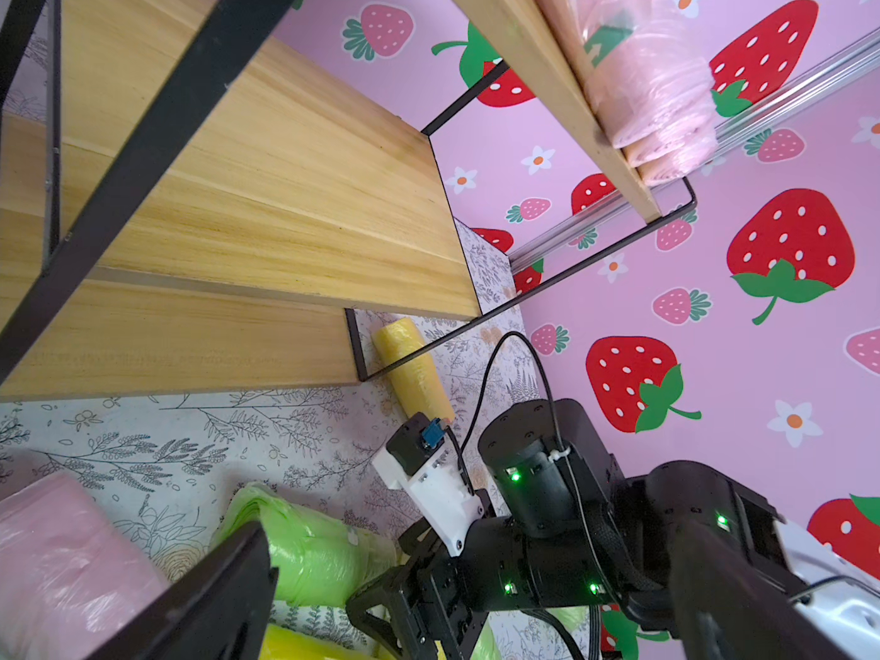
Operator: From this vantage point, how far off is the floor pink roll seen at (40, 566)?
Robot: 23.2 cm or so.
Operator: What's the lateral misalignment of the floor pink roll seen at (40, 566) relative to the jaws?
Robot: My estimate is 24.2 cm left.
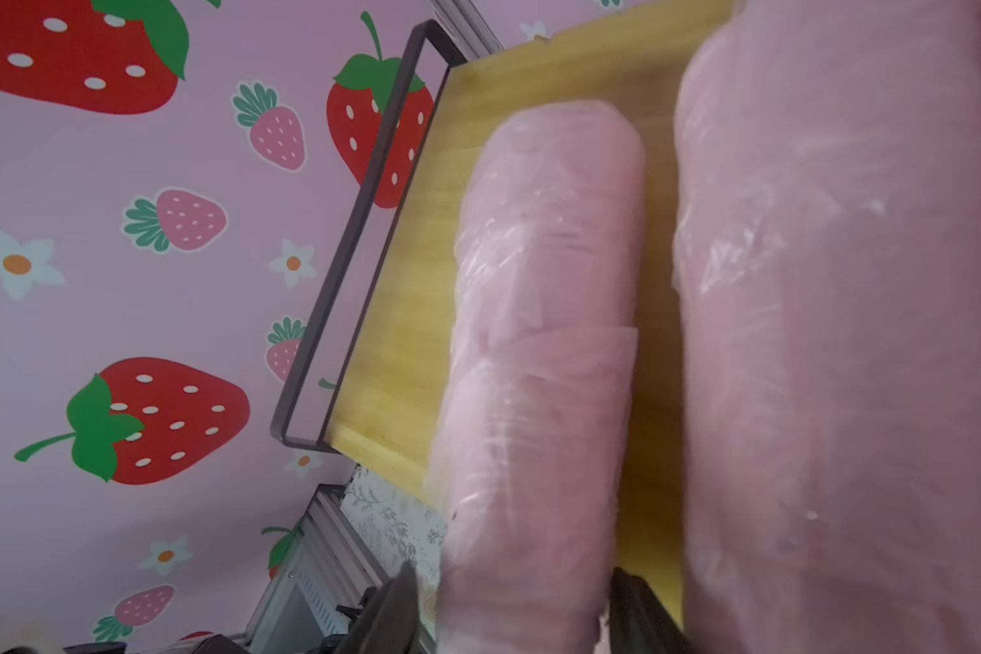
Operator: From this vantage point, how far off is the pink roll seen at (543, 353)?
Robot: 11.0 cm or so.
Operator: What's the lateral misalignment of the pink roll relative to the jaws?
Robot: My estimate is 0.8 cm right.
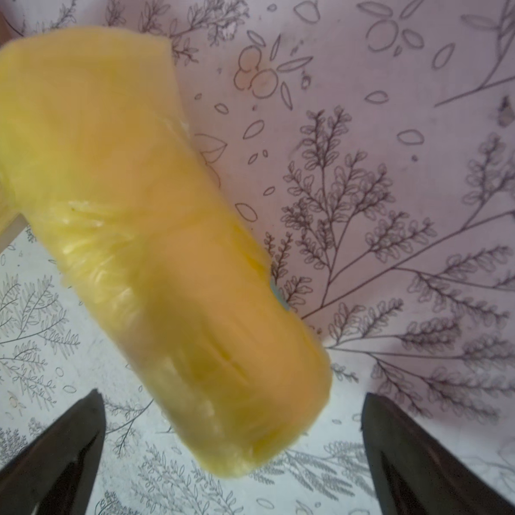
Operator: From this vantage point, how far off is the loose yellow roll seen at (144, 249)?
Robot: 8.0 cm or so.
Operator: What's the lateral misalignment of the loose yellow roll seen at (144, 249) relative to the jaws?
Robot: My estimate is 2.5 cm left.
